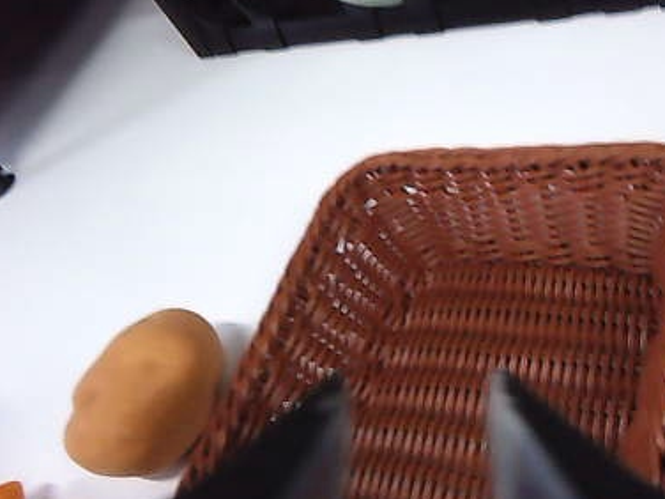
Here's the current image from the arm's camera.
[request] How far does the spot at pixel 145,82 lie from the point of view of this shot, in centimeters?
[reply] 72.4
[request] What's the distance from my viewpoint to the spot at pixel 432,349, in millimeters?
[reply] 393
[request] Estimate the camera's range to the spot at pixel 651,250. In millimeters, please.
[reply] 355
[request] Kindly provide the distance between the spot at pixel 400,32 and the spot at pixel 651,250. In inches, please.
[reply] 11.8
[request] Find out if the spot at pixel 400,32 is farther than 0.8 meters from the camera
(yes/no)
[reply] no
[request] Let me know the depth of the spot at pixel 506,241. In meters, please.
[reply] 0.398
